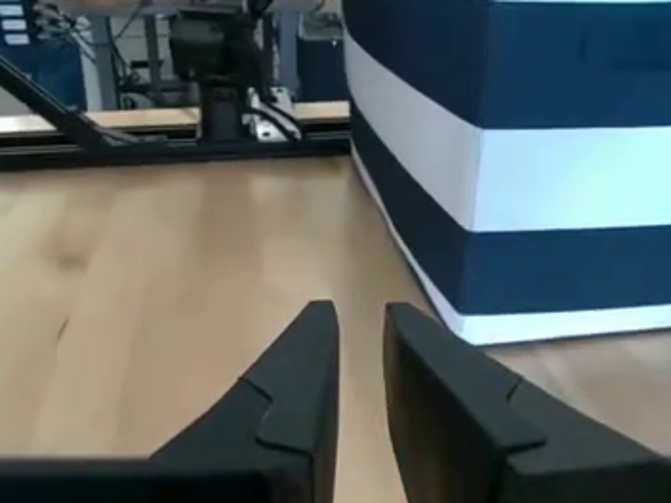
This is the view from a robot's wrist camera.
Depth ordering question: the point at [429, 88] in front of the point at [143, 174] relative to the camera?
yes
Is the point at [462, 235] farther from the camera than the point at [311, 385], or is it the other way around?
the point at [462, 235]
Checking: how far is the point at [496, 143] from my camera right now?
13.1 inches
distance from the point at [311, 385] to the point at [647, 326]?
16.8 inches
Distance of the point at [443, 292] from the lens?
17.2 inches
